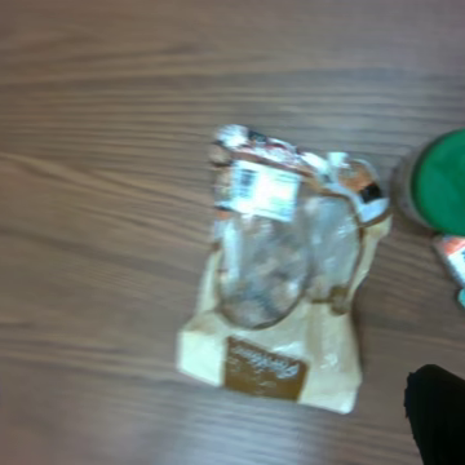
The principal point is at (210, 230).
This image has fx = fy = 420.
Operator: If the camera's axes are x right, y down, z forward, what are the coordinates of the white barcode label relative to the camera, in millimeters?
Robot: 40, -33, 316
